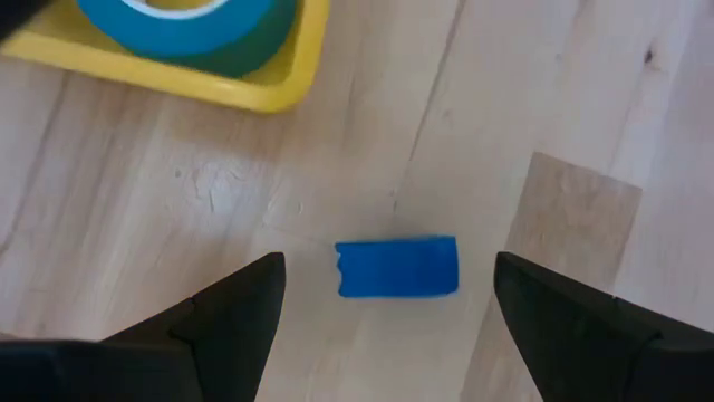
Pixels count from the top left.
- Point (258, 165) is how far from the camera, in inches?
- Approx. 5in
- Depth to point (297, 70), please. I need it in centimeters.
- Approx. 7cm
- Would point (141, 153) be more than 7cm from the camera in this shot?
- Yes
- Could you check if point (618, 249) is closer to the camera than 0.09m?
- No
